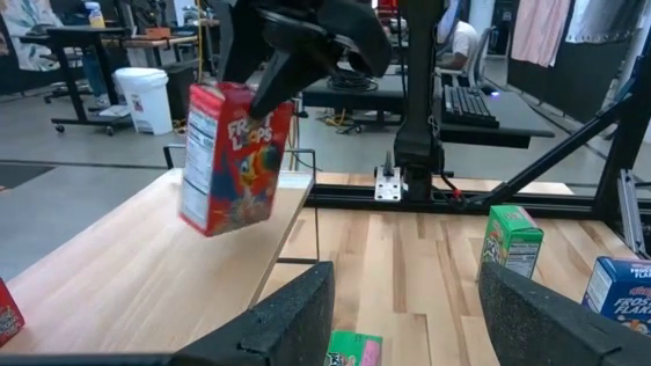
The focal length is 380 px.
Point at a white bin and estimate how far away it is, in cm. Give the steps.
Pixel: (143, 81)
Edges: (140, 68), (147, 132)
Span in the image = √((147 − 140)² + (132 − 68)²) = 64 px
Real span ≈ 59.2 cm
Distance = focal length × real span ÷ span in the image = 380 × 59.2 ÷ 64 = 351.5 cm
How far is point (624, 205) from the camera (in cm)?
65.6
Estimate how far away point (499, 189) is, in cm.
70.3
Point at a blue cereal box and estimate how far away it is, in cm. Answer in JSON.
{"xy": [637, 291], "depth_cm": 36.4}
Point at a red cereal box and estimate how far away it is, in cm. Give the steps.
Pixel: (233, 155)
Edges: (229, 229), (242, 85)
Span in the image = √((242 − 229)² + (229 − 85)²) = 145 px
Real span ≈ 12.6 cm
Distance = focal length × real span ÷ span in the image = 380 × 12.6 ÷ 145 = 33.0 cm
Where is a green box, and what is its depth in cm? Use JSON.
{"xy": [513, 239], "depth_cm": 43.8}
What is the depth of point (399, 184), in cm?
78.3
